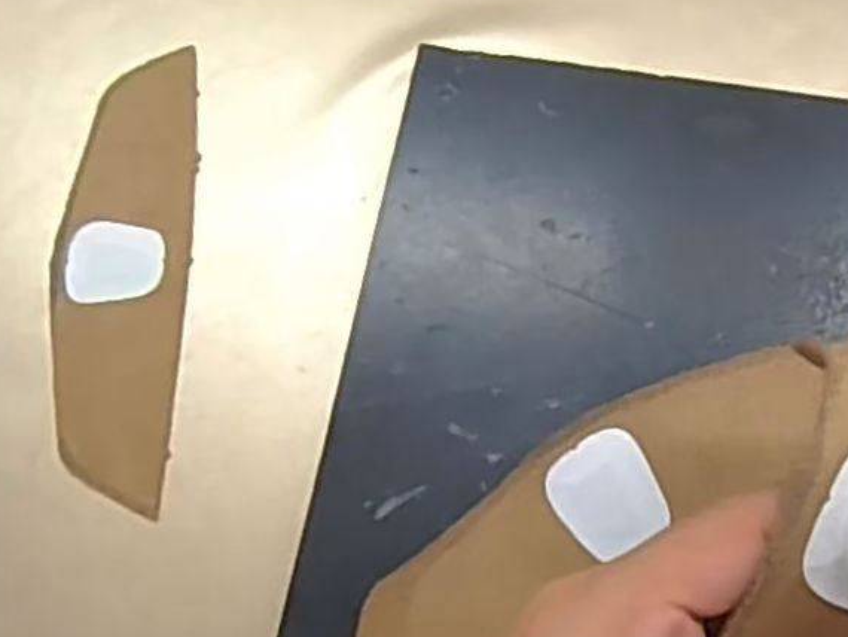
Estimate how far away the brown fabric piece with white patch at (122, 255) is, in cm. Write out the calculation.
Edges: (188, 46), (138, 516)
Physical size ≈ 19.2 cm
Apparent size = √((188 − 138)² + (516 − 46)²) = 473 px
Focal length ≈ 1090 px
Depth = focal length × physical size / apparent size = 1090 × 19.2 / 473 = 44.2 cm
